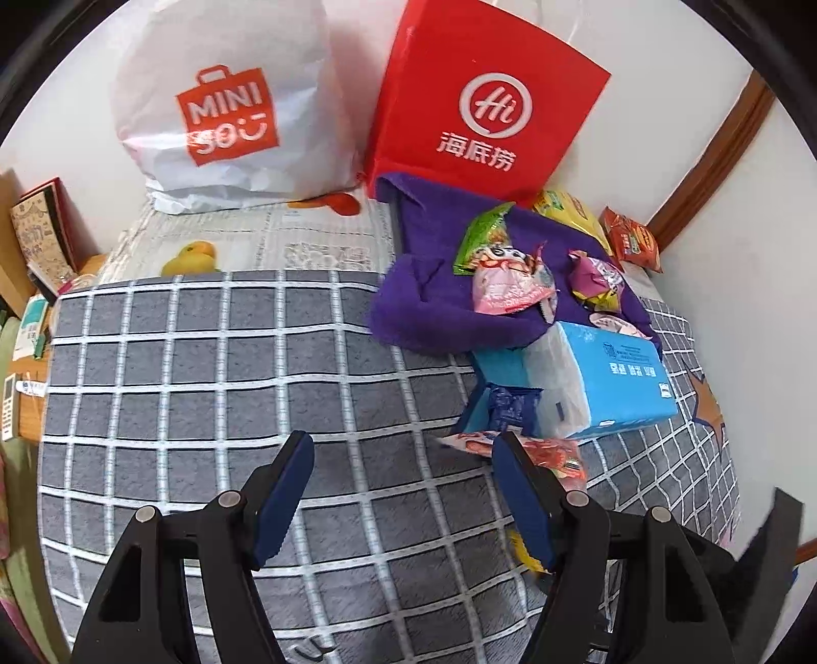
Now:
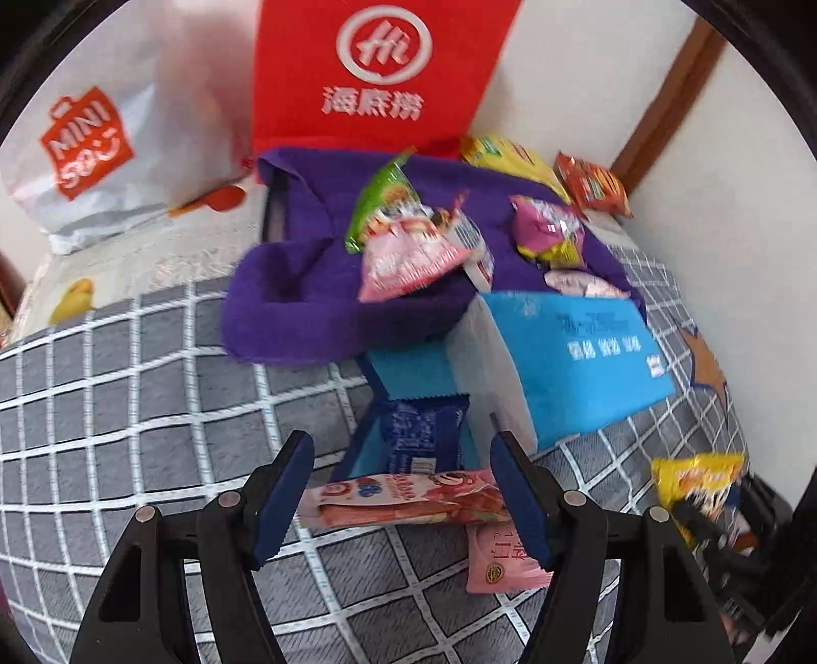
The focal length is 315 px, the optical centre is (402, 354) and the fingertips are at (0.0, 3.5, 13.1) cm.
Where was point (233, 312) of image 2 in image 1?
[385, 303]
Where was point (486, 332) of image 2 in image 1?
[560, 349]
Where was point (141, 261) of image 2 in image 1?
[270, 240]
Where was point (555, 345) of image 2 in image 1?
[603, 362]
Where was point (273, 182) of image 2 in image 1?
[394, 202]
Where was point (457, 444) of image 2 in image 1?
[535, 420]
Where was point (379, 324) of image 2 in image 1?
[488, 332]
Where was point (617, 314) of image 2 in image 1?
[641, 351]
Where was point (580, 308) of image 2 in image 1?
[618, 341]
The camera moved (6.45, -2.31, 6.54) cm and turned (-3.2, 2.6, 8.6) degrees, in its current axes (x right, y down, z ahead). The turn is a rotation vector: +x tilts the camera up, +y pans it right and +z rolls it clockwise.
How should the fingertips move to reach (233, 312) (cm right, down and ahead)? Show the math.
In image 1: (385, 303)
Lens distortion: too large to triangulate
Estimated depth: about 15.0 cm
Right of the camera: about -9.1 cm
Down from the camera: about -2.3 cm
From the fingertips = (right, down, depth) - fingertips = (-9.1, -2.3, 15.0) - (0.0, 3.5, 13.1) = (-9.1, -5.8, 1.9) cm
Would the fingertips close on that exact spot? no
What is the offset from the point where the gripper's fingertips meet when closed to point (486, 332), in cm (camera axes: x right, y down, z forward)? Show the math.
In image 1: (560, 349)
Lens distortion: too large to triangulate
Estimated depth: about 15.7 cm
Right of the camera = (x - centre x) * depth / focal length = (486 - 402) * 15.7 / 315 = 4.2 cm
Down from the camera = (y - centre y) * depth / focal length = (332 - 354) * 15.7 / 315 = -1.1 cm
From the fingertips = (right, down, depth) - fingertips = (4.2, -1.1, 15.7) - (0.0, 3.5, 13.1) = (4.2, -4.6, 2.6) cm
Would the fingertips close on that exact spot? no
